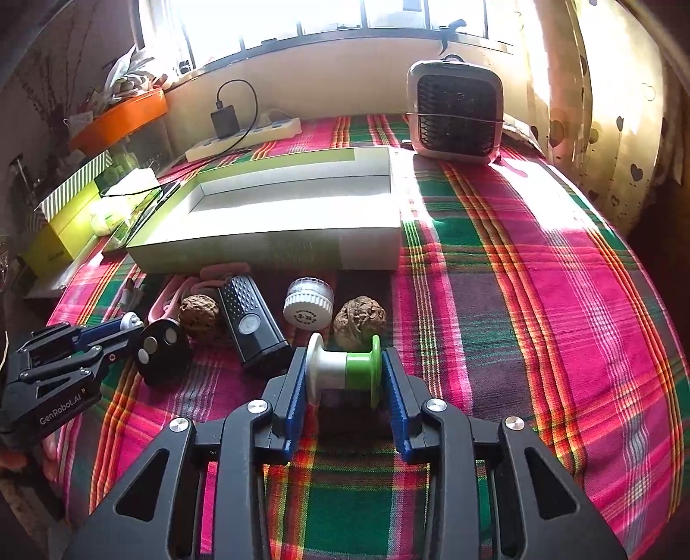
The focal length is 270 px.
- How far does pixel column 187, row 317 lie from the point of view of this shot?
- Pixel column 187, row 317 sits about 141 millimetres away.
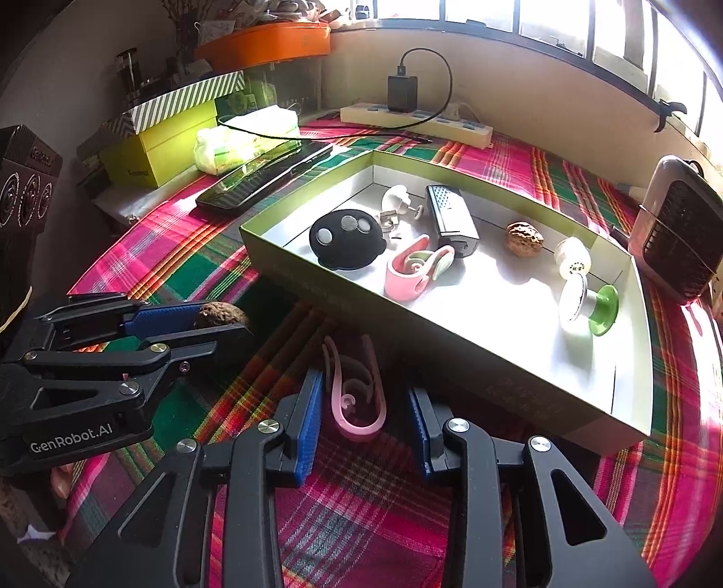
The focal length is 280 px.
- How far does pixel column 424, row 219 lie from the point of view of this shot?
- Pixel column 424, row 219 sits about 206 millimetres away.
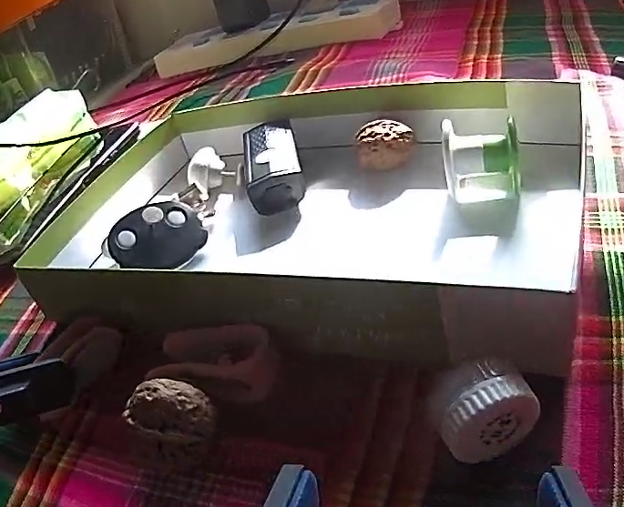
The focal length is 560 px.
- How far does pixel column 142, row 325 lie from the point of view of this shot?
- Pixel column 142, row 325 sits about 223 millimetres away.
